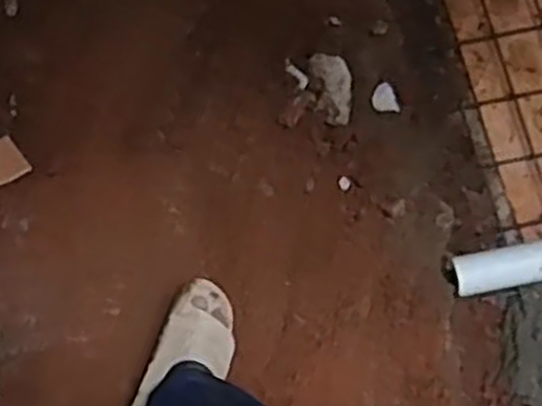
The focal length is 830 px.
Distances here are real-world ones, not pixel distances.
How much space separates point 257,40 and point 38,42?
0.439 meters

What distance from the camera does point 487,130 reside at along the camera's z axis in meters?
2.125

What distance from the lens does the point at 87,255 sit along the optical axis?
142.4cm

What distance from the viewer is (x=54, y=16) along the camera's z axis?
161.4 centimetres

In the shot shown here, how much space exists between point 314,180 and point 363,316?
0.308 m

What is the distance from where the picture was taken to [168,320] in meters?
1.343

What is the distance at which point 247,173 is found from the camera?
1593 mm

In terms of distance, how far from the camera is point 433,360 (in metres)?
1.850

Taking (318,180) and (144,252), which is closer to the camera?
(144,252)

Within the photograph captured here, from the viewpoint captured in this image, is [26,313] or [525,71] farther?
[525,71]

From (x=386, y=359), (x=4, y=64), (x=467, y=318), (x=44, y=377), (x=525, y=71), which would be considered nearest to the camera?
(x=44, y=377)

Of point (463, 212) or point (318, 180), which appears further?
point (463, 212)

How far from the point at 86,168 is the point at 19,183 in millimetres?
126

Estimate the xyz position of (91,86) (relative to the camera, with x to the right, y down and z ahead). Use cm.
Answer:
(-35.1, -22.8, 159.0)

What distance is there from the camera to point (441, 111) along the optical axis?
2130 mm

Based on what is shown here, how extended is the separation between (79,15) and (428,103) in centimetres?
94.4

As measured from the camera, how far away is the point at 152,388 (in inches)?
50.76

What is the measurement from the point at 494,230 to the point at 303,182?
25.66 inches

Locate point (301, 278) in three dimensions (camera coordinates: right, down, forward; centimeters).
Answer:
(5.9, 15.0, 166.3)

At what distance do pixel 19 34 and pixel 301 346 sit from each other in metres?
0.831

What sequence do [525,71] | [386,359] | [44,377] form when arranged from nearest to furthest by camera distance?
[44,377] → [386,359] → [525,71]

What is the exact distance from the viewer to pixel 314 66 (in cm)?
171.8

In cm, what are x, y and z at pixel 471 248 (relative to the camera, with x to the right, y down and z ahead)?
(47.7, 10.8, 205.0)
